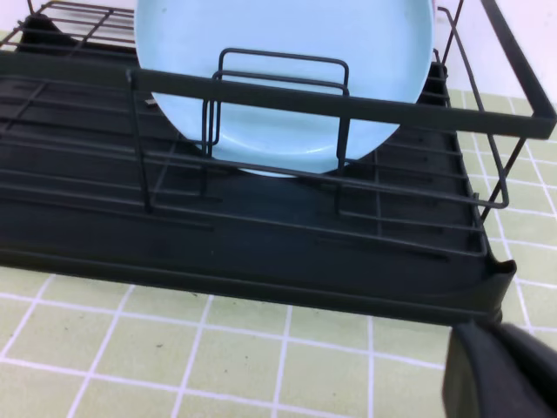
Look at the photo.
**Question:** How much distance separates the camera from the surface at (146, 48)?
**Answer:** 34.4 cm from the camera.

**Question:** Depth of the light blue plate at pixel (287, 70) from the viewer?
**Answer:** Estimated at 35.1 cm.

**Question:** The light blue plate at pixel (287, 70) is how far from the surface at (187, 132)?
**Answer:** About 8.2 cm apart.

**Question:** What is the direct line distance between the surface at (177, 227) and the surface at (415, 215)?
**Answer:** Approximately 16.2 cm.

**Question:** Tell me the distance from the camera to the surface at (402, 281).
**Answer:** The surface at (402, 281) sits about 32.1 cm away.

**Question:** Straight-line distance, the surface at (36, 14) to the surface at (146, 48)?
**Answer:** Somewhere around 23.4 cm.

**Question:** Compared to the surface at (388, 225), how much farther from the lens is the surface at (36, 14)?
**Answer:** The surface at (36, 14) is 15.2 cm farther back.

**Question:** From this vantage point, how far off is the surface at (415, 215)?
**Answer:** I'd estimate 36.6 cm.

